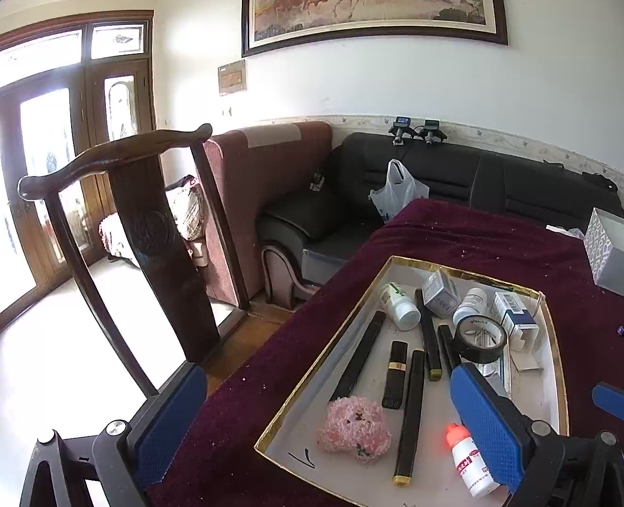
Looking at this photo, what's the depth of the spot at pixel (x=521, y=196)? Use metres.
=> approximately 1.196 m
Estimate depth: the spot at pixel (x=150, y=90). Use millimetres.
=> approximately 2432 mm
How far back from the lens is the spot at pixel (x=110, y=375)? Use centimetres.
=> approximately 110.9 cm
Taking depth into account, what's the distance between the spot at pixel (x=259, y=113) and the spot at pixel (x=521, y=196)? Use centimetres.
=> approximately 191.2 cm
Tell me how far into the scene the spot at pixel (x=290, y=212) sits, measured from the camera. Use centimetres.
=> approximately 137.5 cm
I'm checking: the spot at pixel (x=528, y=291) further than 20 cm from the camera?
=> yes
